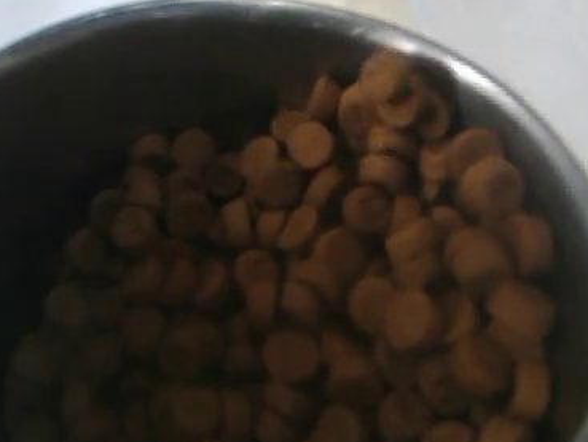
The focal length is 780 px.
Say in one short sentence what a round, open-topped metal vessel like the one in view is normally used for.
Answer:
It is normally used for holding food or other loose contents.
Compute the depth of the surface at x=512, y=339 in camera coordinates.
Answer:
98 millimetres
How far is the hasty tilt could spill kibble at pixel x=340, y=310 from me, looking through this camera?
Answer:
108 millimetres
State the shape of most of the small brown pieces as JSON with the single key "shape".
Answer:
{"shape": "short cylinder"}
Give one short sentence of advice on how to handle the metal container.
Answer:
Keep it upright and move it slowly so the loose pieces inside don't spill.
